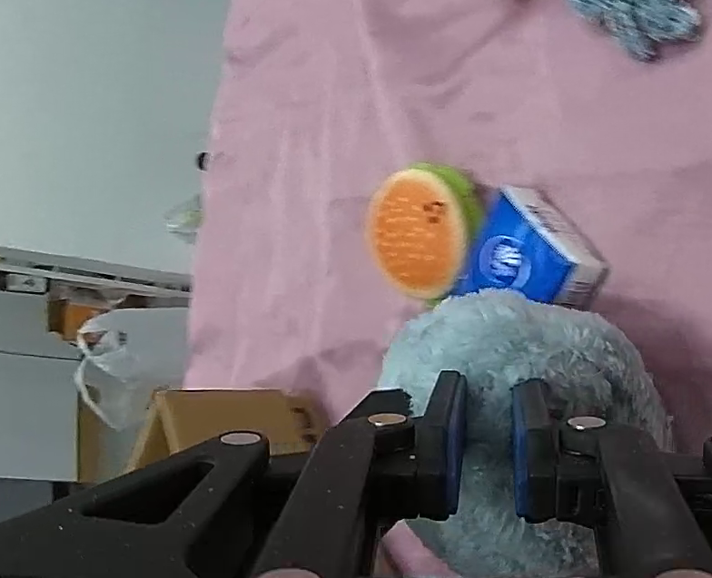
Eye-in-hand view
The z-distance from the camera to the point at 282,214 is 44 cm.
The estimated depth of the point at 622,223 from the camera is 22 cm.
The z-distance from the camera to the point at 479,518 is 13 cm.
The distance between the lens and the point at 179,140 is 147 cm.
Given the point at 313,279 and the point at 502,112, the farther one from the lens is the point at 313,279.
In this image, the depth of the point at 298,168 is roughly 42 cm.
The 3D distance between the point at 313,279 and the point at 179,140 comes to 119 cm.
